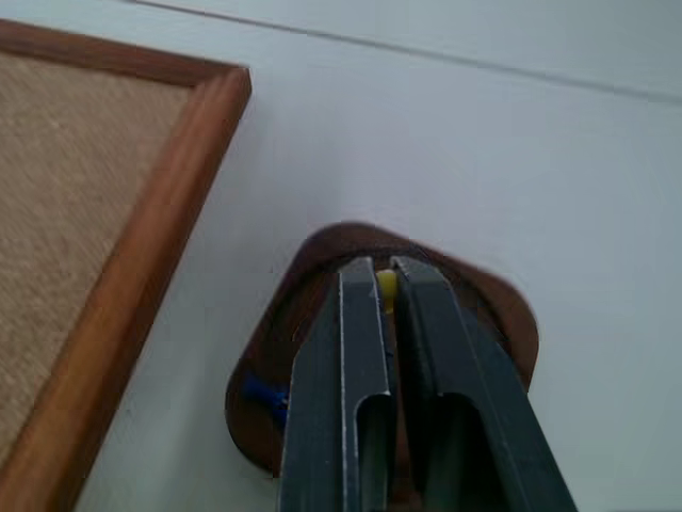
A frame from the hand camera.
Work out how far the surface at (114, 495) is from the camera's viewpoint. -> about 0.126 m
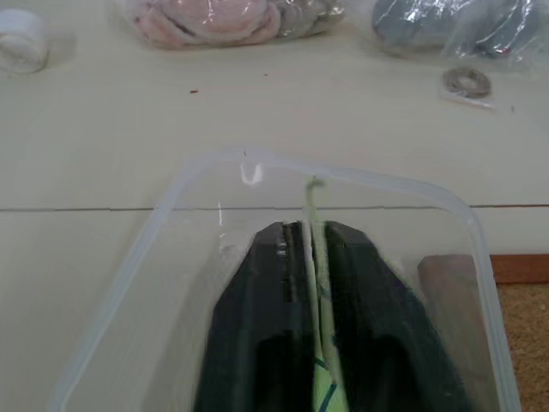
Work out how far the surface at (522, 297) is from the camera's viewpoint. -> about 0.186 m
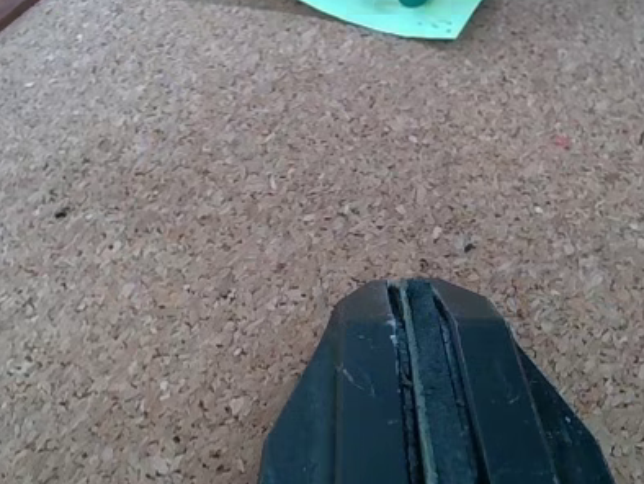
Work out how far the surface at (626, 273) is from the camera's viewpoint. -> about 0.111 m
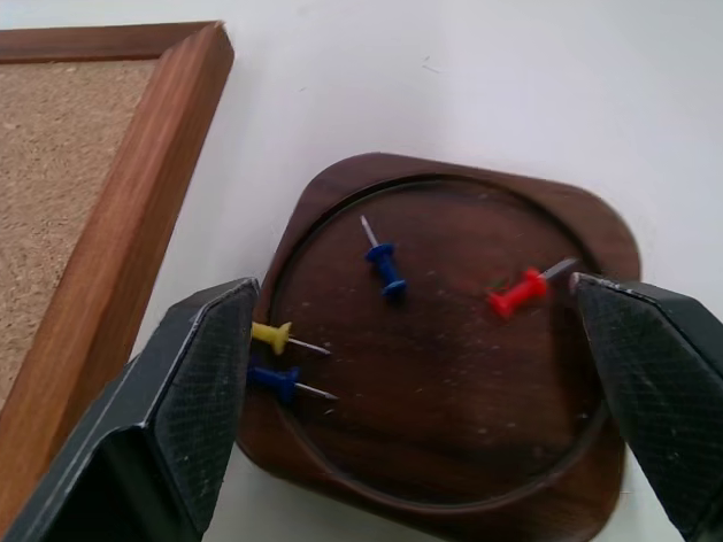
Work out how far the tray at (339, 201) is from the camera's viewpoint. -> about 0.142 m
